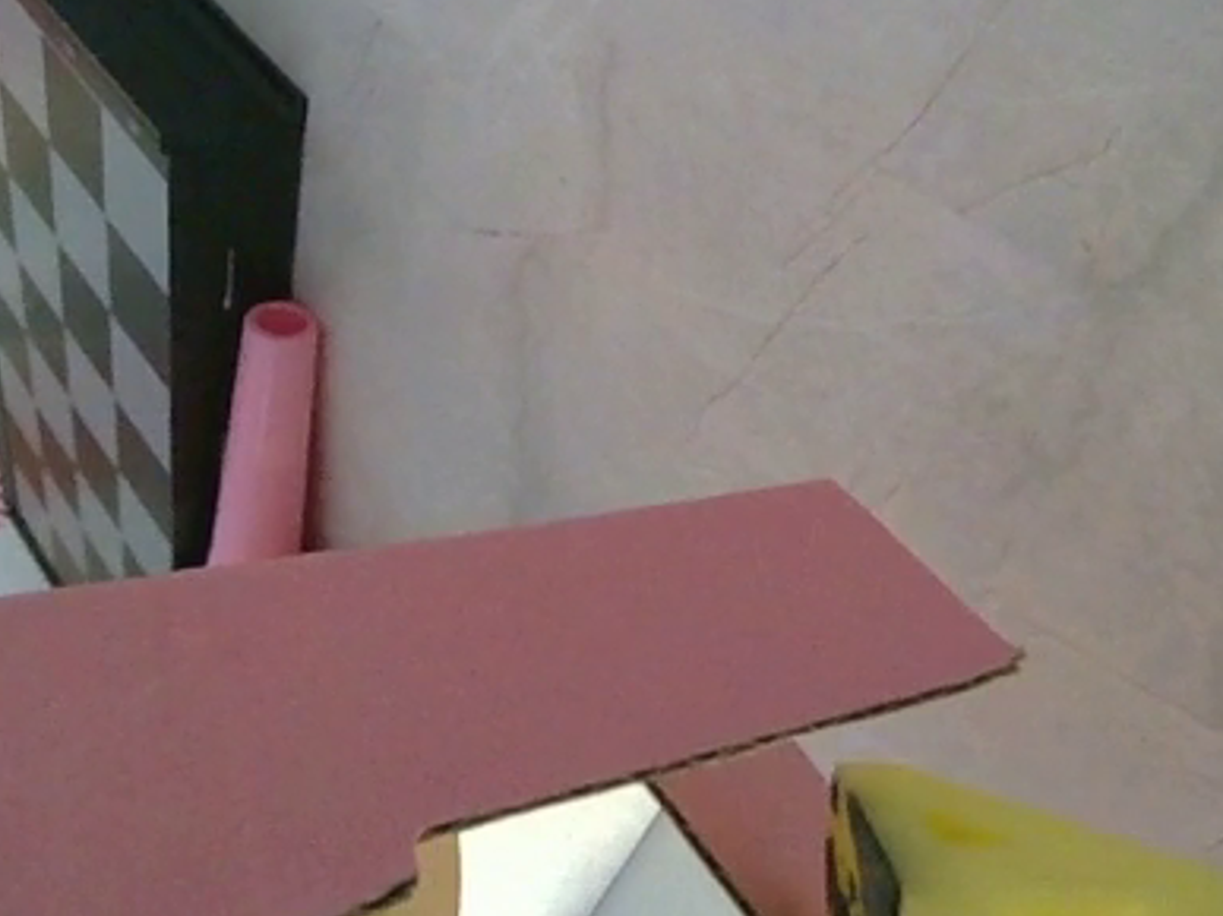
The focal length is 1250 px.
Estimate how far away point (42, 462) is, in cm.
54.2
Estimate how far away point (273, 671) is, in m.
0.078
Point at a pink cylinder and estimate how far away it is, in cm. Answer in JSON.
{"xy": [267, 434], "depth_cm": 39.0}
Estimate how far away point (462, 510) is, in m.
0.353
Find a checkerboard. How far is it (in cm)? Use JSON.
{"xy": [67, 197], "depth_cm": 39.6}
